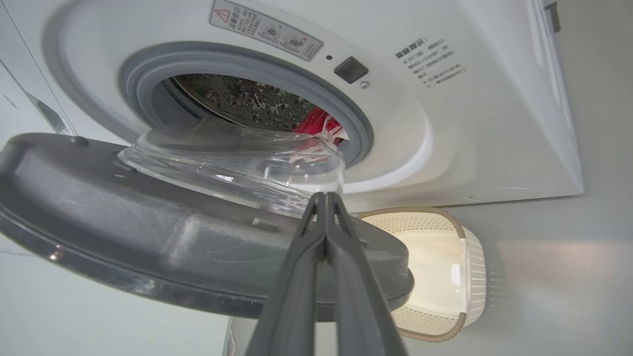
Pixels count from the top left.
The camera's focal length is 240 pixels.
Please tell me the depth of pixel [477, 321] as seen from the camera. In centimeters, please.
I'd say 44.7 cm.

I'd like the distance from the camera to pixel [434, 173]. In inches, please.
Pixel [434, 173] sits about 13.4 in away.

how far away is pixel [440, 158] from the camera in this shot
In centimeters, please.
It's roughly 30.4 cm from the lens.

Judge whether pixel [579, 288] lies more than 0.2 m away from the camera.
yep

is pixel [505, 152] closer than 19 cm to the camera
nope

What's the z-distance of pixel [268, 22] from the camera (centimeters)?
About 18.4 cm.

